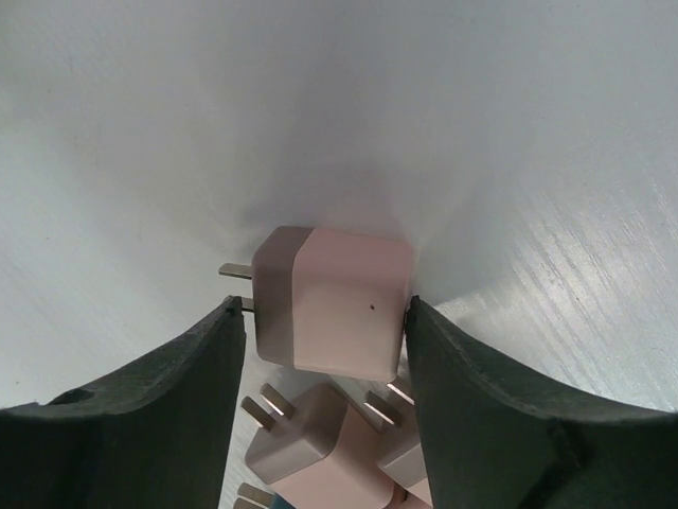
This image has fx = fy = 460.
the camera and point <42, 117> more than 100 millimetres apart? Yes
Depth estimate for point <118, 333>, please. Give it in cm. 20.3
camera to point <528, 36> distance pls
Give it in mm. 115
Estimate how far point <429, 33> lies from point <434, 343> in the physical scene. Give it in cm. 8.0
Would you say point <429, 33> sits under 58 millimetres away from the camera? No
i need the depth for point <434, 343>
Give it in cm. 11.0
